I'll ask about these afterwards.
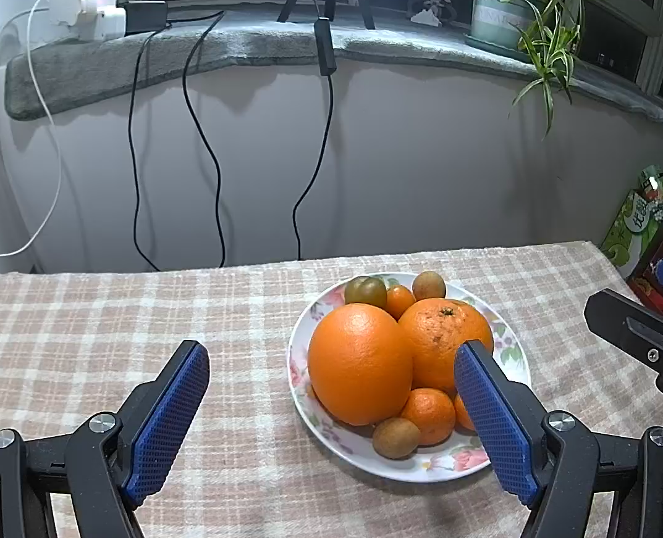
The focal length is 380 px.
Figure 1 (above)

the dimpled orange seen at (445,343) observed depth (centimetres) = 23.5
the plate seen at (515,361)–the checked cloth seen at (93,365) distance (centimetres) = 32.8
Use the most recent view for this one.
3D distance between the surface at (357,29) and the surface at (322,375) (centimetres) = 44.2
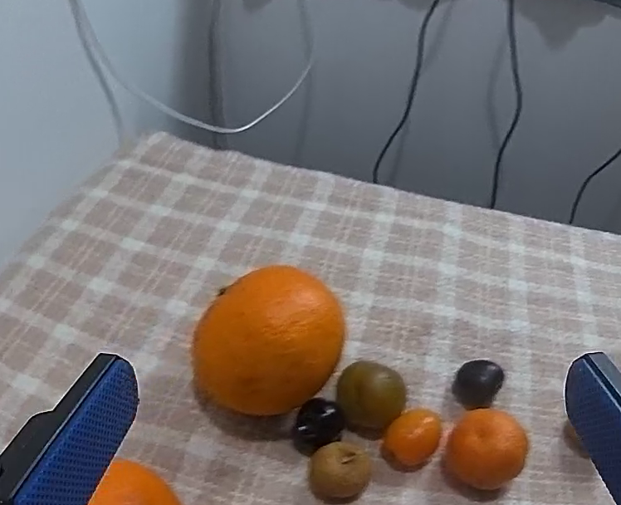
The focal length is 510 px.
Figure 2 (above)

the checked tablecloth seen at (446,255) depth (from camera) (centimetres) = 32.7
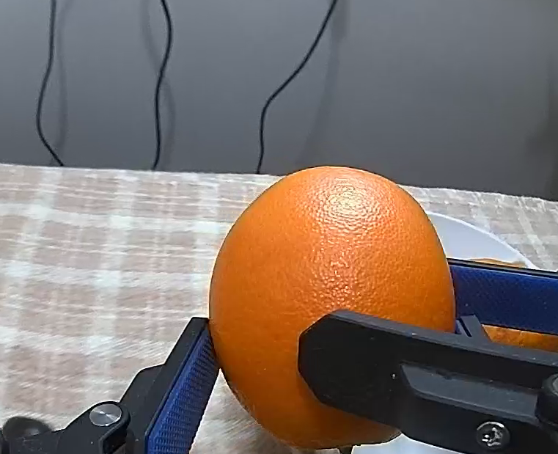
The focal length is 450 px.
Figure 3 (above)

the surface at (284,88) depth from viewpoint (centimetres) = 44.3
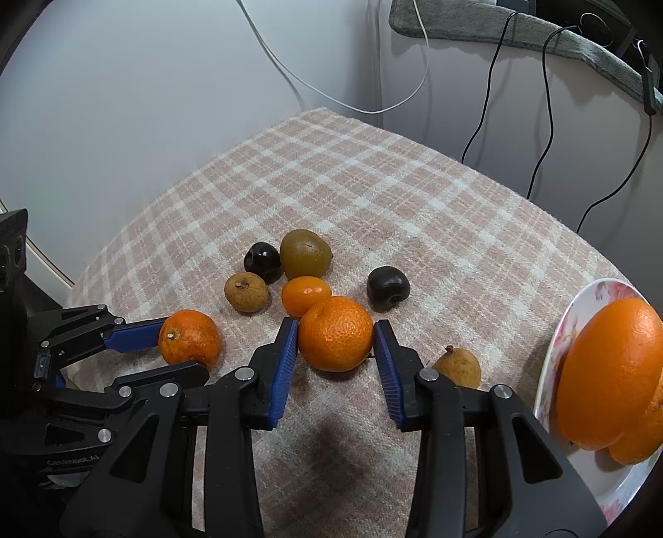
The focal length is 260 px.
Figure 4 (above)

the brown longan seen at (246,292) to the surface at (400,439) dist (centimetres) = 11.9
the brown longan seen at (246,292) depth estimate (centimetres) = 14.5
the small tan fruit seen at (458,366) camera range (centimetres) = 10.0
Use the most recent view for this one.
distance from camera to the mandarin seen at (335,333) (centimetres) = 10.7
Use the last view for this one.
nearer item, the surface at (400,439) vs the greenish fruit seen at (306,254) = surface at (400,439)
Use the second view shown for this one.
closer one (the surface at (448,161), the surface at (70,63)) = surface at (70,63)
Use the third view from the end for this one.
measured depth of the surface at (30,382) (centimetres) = 22.9
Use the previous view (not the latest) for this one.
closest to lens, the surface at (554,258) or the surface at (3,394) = surface at (3,394)
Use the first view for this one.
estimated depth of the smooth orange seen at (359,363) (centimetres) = 20.8
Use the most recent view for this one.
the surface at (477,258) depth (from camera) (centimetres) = 15.8
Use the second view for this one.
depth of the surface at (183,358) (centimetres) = 25.5
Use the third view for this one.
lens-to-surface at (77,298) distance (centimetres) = 20.2
